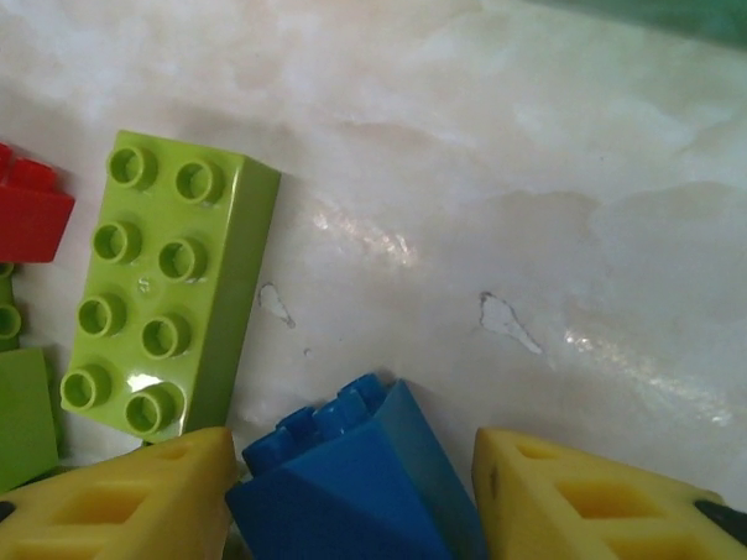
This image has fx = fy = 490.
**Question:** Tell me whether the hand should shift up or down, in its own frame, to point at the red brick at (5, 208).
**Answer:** up

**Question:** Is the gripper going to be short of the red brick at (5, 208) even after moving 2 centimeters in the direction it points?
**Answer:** Yes.

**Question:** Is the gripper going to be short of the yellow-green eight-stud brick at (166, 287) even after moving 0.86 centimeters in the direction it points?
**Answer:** Yes.

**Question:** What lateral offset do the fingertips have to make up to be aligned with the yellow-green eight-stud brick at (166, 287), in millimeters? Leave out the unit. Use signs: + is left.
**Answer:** +39

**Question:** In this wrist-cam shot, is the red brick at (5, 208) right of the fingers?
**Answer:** No.

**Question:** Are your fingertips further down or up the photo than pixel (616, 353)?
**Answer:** Down.

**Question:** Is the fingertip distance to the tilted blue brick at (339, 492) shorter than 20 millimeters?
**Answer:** Yes.

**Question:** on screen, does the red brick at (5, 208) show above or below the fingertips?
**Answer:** Above.

